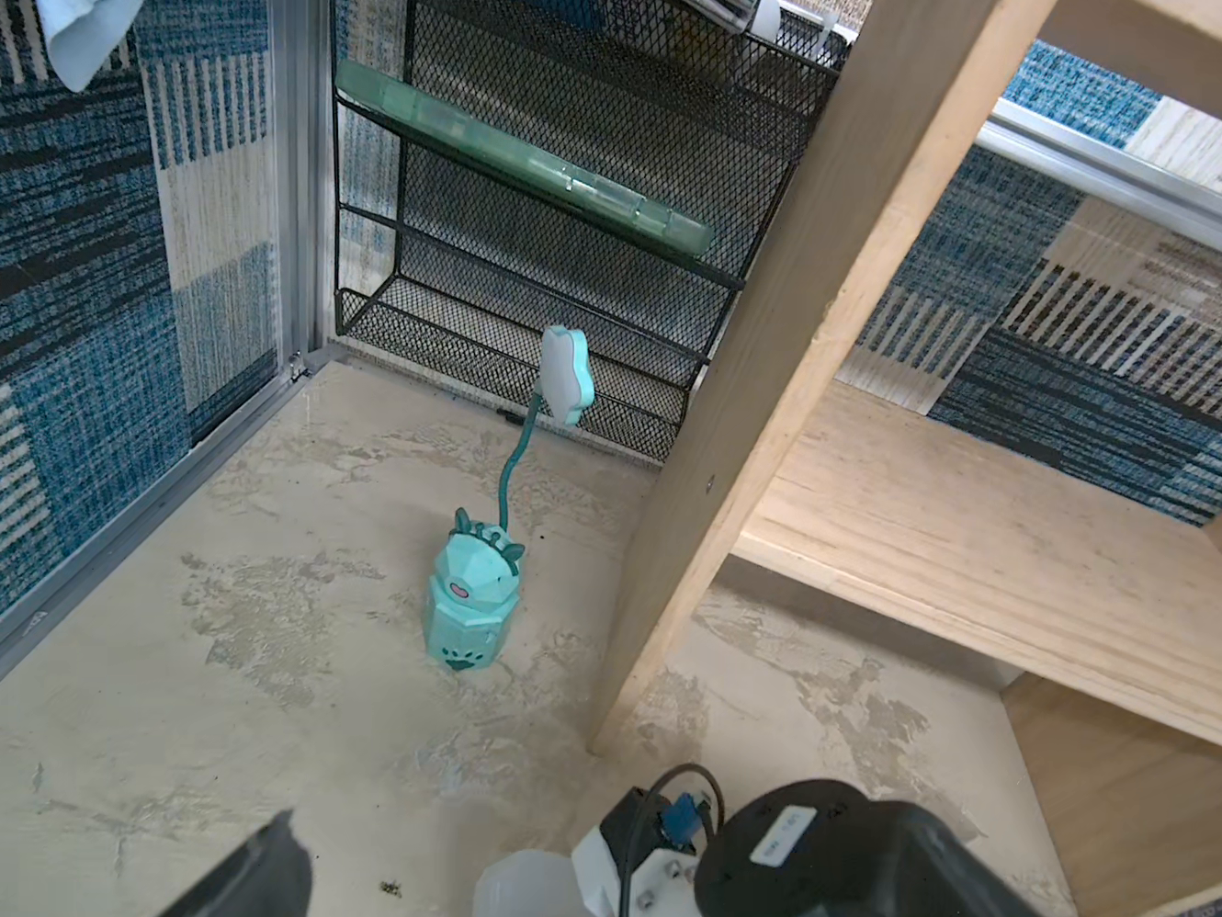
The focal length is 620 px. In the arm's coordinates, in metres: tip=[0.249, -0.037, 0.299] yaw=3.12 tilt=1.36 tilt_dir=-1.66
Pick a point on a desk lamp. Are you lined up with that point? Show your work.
Desk lamp: at (475, 600)
Spot straight below the gripper: below the picture
Gap right in the picture ≈ -0.021 m
Gap up in the picture ≈ 0.229 m
Picture right, in the arm's axes = (cos(yaw), sin(yaw)) = (cos(3.12), sin(3.12)) = (-1.000, 0.022)
Picture up, in the arm's axes = (-sin(yaw), cos(yaw)) = (-0.022, -1.000)
Move = gap right · picture right + gap up · picture up = -0.021 · (-1.000, 0.022) + 0.229 · (-0.022, -1.000) = (0.016, -0.229) m
Goal = tip + move = (0.249, -0.037) + (0.016, -0.229) = (0.265, -0.266) m
Length of the move = √(0.016² + (-0.229)²) = 0.230 m
Lined up (within 0.02 m)? 0.230 ≥ 0.02, so no
